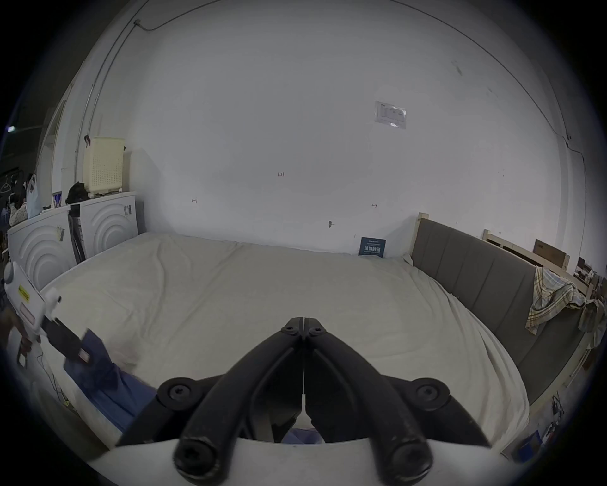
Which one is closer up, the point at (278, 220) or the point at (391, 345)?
Between the point at (278, 220) and the point at (391, 345), the one that comes first in depth is the point at (391, 345).

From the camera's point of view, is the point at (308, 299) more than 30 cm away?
yes

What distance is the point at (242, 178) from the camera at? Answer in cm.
The distance between the camera and the point at (242, 178) comes out to 107.9 cm.

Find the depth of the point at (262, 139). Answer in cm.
From the lens, the point at (262, 139) is about 99.9 cm away.

